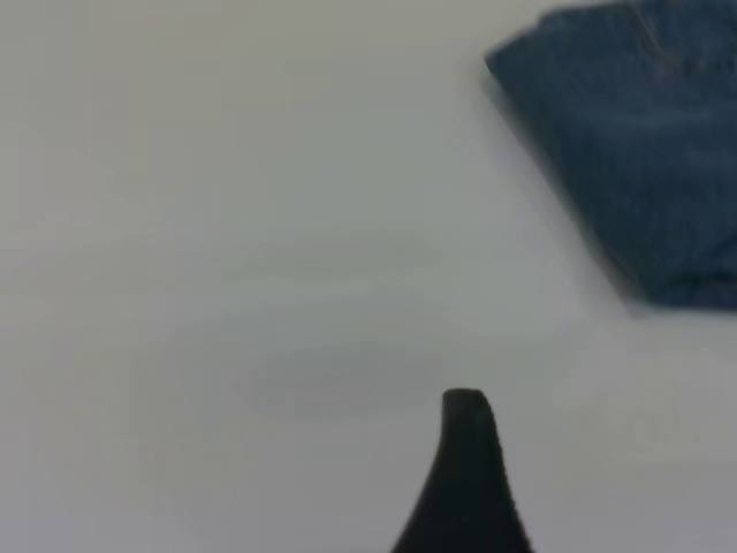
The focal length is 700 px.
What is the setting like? It is a plain, smooth, pale grey-white surface that is mostly empty.
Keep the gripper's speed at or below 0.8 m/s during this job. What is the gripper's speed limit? 0.8 m/s
What's the additional depth of the spot at 57,35 compared with the pants at pixel 645,150? Tell me briefly. Approximately 88 mm.
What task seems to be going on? The gripper seems to be handling or folding a piece of clothing.
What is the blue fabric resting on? A plain pale surface
